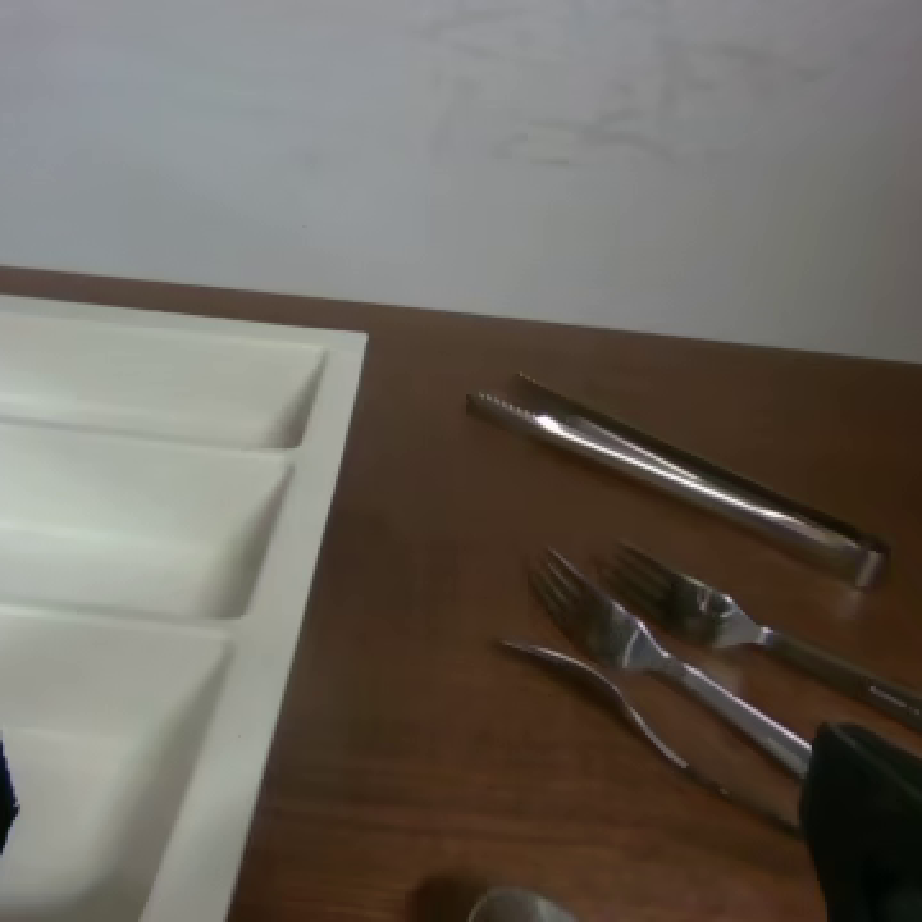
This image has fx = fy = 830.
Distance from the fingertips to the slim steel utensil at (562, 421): 15 inches.
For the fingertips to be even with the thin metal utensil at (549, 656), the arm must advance 8 inches.
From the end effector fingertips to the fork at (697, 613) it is 11 inches.
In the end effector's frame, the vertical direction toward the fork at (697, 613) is down.
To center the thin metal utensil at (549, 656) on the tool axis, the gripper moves 2 inches right and 5 inches down.
